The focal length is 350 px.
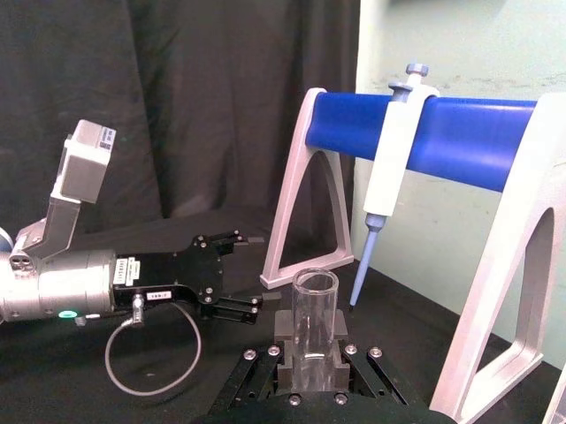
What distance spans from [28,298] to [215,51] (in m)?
0.588

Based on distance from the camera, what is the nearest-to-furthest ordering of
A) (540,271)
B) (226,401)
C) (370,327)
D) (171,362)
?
(226,401) → (540,271) → (171,362) → (370,327)

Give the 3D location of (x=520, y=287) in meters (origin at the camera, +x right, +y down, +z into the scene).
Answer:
(0.462, 0.146, 0.670)

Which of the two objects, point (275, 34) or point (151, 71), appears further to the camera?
point (275, 34)

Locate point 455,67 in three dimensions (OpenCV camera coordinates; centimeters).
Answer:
(33.9, -28.6, 67.9)

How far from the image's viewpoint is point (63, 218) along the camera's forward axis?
0.243 meters

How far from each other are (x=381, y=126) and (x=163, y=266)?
0.259 meters

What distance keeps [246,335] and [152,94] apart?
0.498m

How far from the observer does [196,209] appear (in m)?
0.805

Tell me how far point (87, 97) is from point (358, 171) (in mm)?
622

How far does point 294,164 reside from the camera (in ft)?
1.539

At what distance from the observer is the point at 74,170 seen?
21.8 centimetres

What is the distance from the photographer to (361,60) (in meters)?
0.857

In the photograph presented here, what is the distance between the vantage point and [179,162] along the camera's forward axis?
74.8 centimetres

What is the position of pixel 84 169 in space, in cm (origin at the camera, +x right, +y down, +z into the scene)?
(-12.5, -2.8, 21.9)

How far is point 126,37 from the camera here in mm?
602

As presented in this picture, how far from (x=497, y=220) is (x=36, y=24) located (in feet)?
2.224

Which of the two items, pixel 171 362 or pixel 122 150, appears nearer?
pixel 171 362

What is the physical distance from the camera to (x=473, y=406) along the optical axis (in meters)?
0.319

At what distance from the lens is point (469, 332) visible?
27.3 cm

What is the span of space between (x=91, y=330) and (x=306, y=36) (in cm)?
69.7

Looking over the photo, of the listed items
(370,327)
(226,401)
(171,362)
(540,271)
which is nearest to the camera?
(226,401)

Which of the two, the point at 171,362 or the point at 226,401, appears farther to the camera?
the point at 171,362
